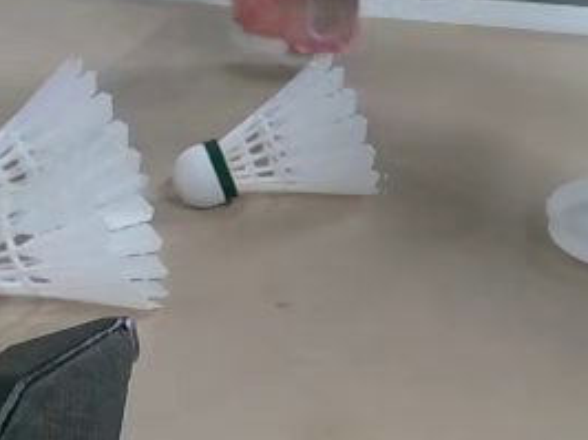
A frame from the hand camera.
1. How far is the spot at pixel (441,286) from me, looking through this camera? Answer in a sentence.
The spot at pixel (441,286) appears at a camera distance of 31.2 centimetres.
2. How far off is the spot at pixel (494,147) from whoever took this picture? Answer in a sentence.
The camera sees the spot at pixel (494,147) at a depth of 42.3 centimetres.
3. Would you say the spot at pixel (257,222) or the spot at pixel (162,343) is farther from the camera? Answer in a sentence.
Checking the spot at pixel (257,222) against the spot at pixel (162,343), the farther from the camera turns out to be the spot at pixel (257,222).
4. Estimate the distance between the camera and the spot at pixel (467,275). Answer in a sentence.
The depth at the spot at pixel (467,275) is 31.8 centimetres.
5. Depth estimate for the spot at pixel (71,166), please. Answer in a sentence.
The z-distance from the camera to the spot at pixel (71,166) is 33.4 centimetres.
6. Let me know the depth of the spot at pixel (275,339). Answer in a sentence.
In this image, the depth of the spot at pixel (275,339) is roughly 28.3 centimetres.
